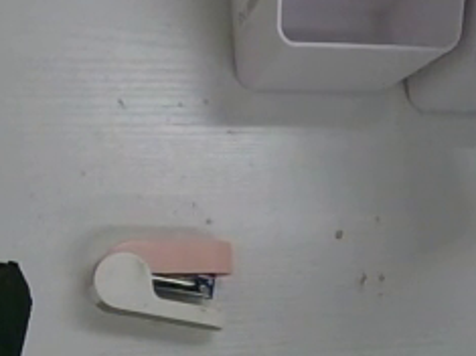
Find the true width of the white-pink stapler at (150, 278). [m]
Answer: Around 0.036m.
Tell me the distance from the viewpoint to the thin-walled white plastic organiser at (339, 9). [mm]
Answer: Around 428mm.
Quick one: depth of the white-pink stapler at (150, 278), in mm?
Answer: Around 358mm.
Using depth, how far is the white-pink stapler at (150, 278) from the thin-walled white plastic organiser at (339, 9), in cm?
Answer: Around 17.8cm.
